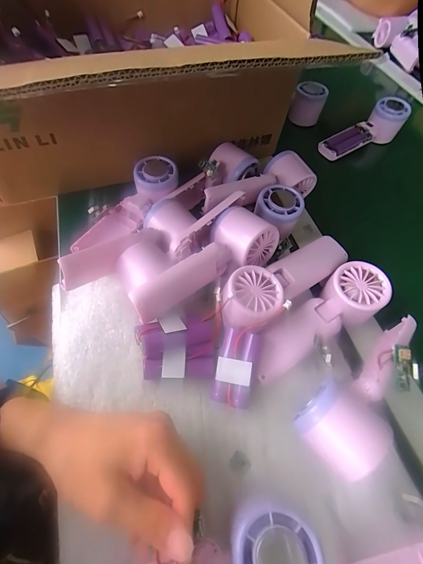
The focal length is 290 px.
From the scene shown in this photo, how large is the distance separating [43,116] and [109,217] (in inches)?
4.80

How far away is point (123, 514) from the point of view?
175mm

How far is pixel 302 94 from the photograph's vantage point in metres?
0.49

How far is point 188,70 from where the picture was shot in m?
0.21

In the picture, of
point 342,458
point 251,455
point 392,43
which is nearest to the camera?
point 342,458

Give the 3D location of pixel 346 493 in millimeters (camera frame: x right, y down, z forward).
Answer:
(109, 171, 249)

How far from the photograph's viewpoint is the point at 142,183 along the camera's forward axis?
341 mm

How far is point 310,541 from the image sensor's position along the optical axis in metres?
0.19

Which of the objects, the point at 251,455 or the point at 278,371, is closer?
the point at 251,455

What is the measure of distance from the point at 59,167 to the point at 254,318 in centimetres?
30.1

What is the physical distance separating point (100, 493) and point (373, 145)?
617mm

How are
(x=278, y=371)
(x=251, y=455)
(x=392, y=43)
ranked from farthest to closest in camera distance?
(x=392, y=43) → (x=278, y=371) → (x=251, y=455)

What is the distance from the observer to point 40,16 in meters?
0.36

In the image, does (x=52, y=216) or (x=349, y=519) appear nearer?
(x=349, y=519)

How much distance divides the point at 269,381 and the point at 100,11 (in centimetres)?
61.9

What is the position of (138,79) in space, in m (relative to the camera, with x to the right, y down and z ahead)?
(-0.054, -0.149, 0.201)

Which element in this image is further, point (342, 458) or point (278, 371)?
point (278, 371)

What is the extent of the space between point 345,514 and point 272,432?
7.4 centimetres

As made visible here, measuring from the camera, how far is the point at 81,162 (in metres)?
0.35

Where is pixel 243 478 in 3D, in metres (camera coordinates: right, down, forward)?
(0.026, 0.165, 0.251)

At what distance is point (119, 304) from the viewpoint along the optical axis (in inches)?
12.09

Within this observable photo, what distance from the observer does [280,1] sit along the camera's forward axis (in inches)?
19.22

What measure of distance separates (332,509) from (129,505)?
0.538 feet
